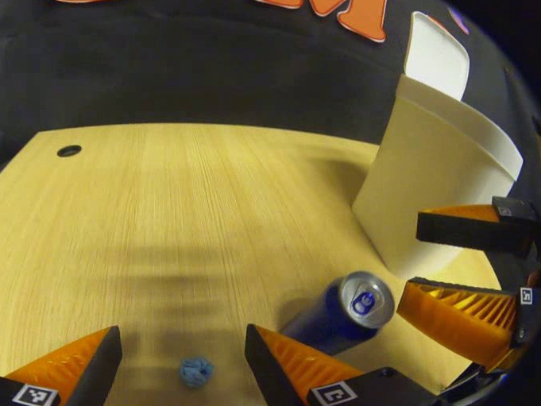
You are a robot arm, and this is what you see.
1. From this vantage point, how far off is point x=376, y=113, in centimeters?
63 centimeters
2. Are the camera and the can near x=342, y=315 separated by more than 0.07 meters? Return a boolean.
True
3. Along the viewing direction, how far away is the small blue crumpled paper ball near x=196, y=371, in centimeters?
14 centimeters
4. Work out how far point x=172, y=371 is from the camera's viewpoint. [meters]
0.14 meters
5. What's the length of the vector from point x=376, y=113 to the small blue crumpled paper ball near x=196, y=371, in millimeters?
728 millimeters
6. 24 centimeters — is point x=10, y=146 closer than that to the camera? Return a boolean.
False
